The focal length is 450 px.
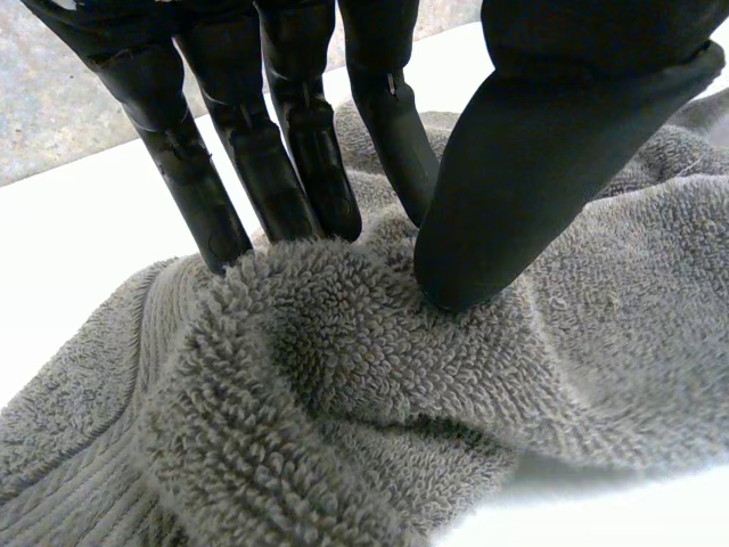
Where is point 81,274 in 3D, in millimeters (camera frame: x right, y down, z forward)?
(-198, -2, 309)

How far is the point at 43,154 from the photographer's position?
20.68 inches

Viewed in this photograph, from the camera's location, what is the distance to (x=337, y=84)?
0.63 meters

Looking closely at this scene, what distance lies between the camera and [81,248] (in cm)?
34.2

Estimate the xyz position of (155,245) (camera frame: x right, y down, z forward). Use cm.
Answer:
(-15.3, -2.3, 32.4)

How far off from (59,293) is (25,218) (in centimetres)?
18.6

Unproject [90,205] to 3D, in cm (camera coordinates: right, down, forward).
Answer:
(-25.6, -6.7, 41.4)

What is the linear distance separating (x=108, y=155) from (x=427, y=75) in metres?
0.41

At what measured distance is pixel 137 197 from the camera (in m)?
0.41

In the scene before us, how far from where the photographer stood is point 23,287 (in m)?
0.31

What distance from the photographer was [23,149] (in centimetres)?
51.2

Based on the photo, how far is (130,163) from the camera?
50.1 cm

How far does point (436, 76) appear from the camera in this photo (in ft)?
1.84

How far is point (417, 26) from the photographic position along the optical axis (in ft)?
2.64

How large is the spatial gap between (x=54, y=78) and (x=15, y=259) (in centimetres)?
27.9
